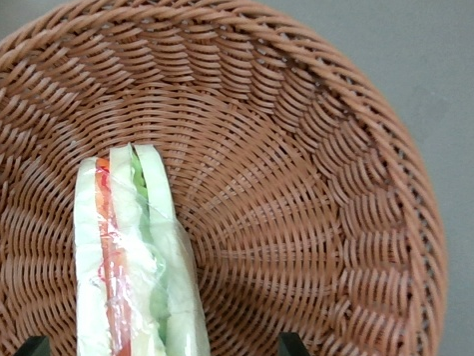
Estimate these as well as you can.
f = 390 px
If this photo were rotated a quarter turn anticlockwise, which part would the sandwich end up in, top or bottom?
Bottom.
Would lifting the sandwich straight up in the picture leave it on the left side of the image?
Yes.
